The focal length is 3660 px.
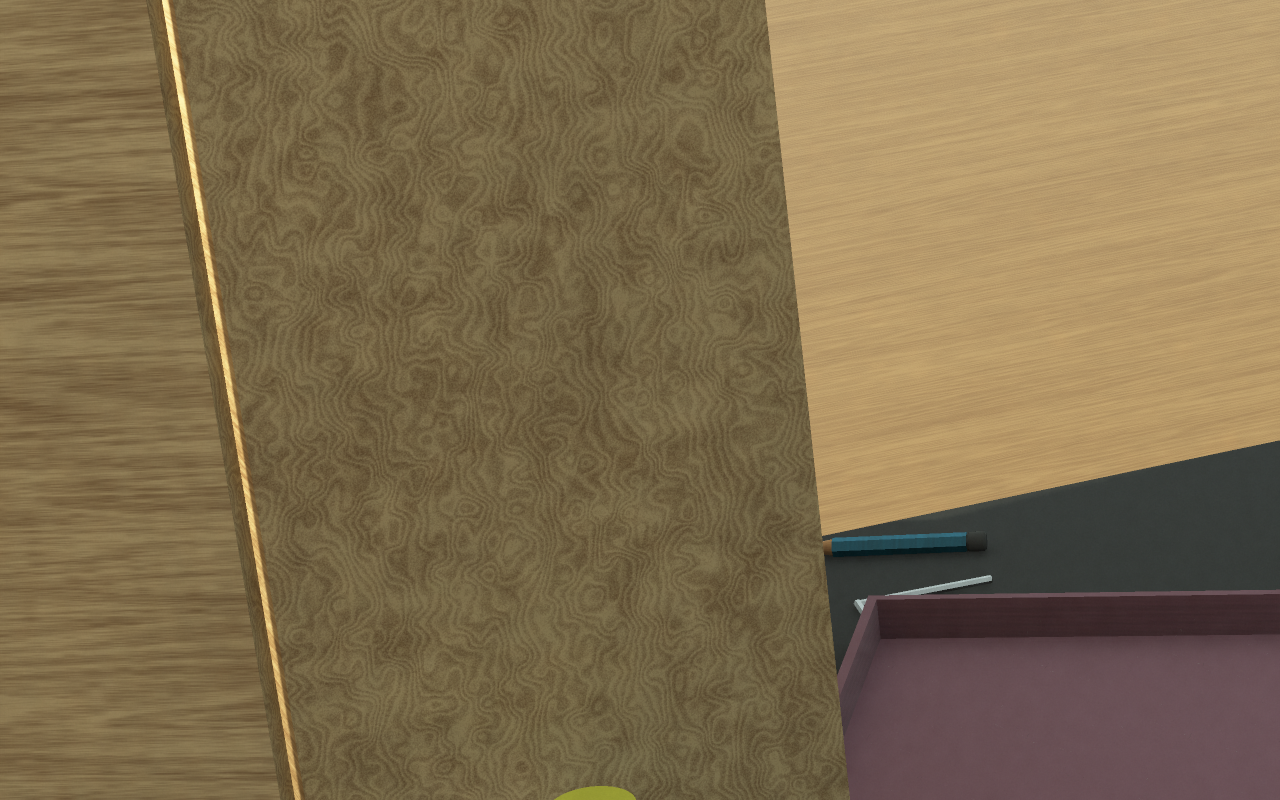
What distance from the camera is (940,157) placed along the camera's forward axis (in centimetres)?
472.7

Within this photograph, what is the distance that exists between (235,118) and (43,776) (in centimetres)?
24.1

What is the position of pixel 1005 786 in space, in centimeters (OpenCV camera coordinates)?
(14.6, 15.4, 146.4)

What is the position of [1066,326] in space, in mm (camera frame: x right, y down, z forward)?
(476, -82, 4088)

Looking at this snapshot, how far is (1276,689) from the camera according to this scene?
4.975 feet

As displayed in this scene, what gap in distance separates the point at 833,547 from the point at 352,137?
0.598 metres

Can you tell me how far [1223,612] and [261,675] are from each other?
1.734ft

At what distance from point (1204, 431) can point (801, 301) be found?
2.178ft

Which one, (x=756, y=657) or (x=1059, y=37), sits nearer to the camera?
(x=756, y=657)

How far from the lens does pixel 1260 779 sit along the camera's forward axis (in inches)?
56.85

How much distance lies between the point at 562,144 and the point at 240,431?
0.138m

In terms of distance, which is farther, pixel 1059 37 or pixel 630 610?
pixel 1059 37

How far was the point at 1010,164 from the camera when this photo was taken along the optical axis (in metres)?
4.665

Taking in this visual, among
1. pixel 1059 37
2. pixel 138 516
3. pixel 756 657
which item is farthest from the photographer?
pixel 1059 37

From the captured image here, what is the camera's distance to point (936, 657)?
5.195ft

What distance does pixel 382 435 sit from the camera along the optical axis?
3.884 feet

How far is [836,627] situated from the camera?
5.353 ft

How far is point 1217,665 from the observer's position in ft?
5.066

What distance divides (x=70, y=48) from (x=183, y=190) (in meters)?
0.056

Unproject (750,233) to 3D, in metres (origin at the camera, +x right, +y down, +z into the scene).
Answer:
(0.037, -0.055, 1.210)

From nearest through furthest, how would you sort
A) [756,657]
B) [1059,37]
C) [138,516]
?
[138,516] → [756,657] → [1059,37]

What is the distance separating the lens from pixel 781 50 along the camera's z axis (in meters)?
5.296
